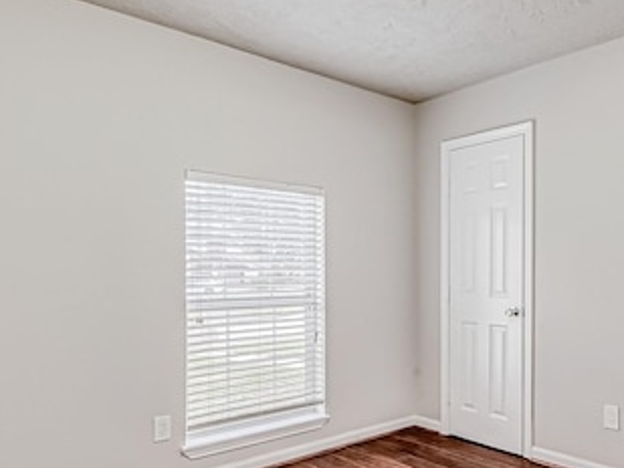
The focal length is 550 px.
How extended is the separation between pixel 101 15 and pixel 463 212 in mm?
2485

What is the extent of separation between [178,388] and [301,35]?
2.11 m

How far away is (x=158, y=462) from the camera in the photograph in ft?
10.1

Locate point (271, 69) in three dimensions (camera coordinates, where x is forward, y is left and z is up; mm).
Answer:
(3642, 220, 1026)

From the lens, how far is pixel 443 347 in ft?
13.1

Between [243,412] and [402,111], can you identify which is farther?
[402,111]

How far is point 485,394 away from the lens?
3.63 metres

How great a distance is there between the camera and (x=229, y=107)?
3453mm

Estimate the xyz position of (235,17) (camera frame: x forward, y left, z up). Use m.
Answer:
(3.09, 0.37, 1.13)

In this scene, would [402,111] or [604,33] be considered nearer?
[604,33]

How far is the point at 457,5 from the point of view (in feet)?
9.05

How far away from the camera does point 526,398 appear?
10.9ft

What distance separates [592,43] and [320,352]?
8.50ft

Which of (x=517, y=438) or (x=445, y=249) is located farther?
(x=445, y=249)

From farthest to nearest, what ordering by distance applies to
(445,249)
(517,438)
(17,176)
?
(445,249), (517,438), (17,176)

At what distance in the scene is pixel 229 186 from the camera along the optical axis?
344 centimetres

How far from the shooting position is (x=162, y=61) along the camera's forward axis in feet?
10.7

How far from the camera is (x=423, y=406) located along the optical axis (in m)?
4.13

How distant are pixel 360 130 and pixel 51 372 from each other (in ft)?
8.09

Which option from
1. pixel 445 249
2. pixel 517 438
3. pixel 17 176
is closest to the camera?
pixel 17 176

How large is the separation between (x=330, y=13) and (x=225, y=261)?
4.97ft

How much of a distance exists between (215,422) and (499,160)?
2496 millimetres

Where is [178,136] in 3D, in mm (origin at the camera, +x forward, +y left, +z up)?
(3266, 708, 530)
